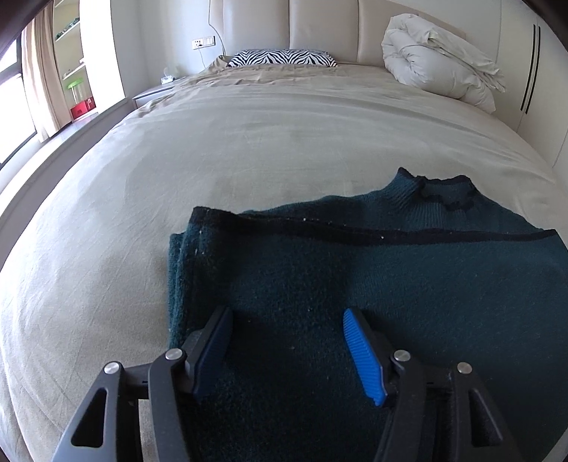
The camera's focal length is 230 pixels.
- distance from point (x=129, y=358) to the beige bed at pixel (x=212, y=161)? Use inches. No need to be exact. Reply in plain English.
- 8 inches
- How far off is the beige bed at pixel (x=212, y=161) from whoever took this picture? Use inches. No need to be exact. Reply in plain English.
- It's about 9 inches away.
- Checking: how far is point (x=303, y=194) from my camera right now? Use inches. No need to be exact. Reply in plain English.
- 8 inches, roughly.
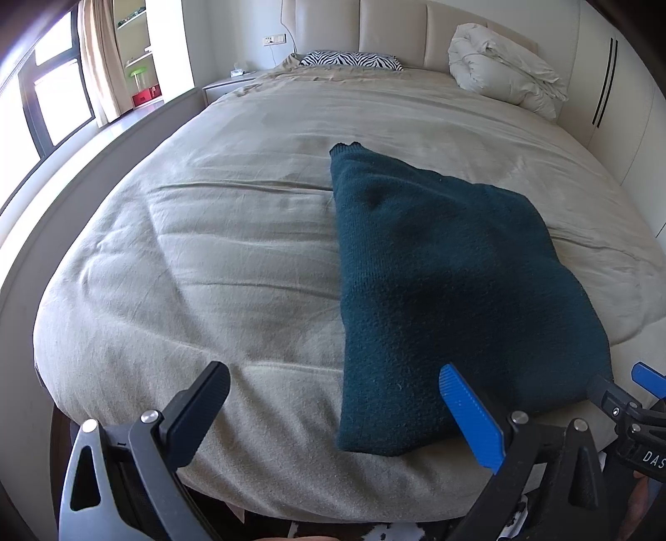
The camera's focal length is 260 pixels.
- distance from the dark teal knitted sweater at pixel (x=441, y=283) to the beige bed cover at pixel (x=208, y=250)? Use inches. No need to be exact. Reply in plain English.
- 7 inches
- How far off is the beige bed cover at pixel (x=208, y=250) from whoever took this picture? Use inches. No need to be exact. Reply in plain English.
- It's about 7 inches away.
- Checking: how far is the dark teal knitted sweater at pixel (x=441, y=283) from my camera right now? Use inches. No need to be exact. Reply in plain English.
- 5 inches, roughly.
